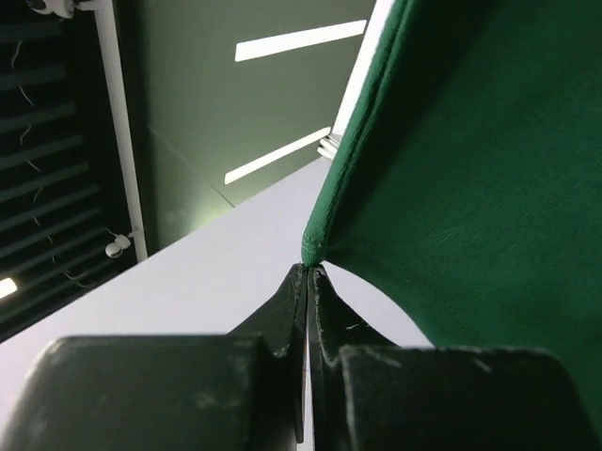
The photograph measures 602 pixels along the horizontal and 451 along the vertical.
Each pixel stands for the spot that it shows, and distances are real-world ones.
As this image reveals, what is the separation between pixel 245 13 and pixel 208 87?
273mm

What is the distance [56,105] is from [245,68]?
876 mm

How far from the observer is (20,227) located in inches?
60.72

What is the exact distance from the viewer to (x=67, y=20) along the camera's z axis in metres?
1.192

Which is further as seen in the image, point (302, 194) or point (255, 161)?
point (255, 161)

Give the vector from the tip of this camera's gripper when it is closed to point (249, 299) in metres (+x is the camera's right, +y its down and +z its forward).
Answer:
(-0.075, 0.077, 0.334)

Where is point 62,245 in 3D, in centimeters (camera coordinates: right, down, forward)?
(-117.9, 9.5, 176.2)

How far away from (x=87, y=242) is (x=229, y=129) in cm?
126.8

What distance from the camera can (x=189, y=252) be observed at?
1.694ft

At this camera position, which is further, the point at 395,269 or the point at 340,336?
the point at 395,269

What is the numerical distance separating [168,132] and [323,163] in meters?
0.856

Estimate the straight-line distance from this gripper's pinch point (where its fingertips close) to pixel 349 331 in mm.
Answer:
68

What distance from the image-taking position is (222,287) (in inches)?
19.19

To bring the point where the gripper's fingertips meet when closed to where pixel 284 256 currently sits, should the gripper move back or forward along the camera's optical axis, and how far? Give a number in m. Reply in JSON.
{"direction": "forward", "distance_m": 0.384}

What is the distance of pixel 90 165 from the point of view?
1622 mm

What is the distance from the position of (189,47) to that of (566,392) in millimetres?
1177

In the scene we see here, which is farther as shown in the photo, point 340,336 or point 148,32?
point 148,32

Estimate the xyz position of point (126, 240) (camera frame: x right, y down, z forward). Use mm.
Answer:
(-968, 75, 1972)

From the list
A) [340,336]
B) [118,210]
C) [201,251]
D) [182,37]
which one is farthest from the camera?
[118,210]

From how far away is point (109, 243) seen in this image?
6.521ft

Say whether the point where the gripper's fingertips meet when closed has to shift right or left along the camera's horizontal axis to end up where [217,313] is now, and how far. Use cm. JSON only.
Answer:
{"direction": "left", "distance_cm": 11.2}

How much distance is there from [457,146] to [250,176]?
3.262 ft

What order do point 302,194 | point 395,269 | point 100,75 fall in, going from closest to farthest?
point 395,269 < point 302,194 < point 100,75

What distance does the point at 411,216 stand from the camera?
164 millimetres

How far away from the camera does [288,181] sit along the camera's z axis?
63.4 centimetres

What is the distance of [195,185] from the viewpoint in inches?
53.70

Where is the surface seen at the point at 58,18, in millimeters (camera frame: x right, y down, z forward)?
(-797, -671, 1173)
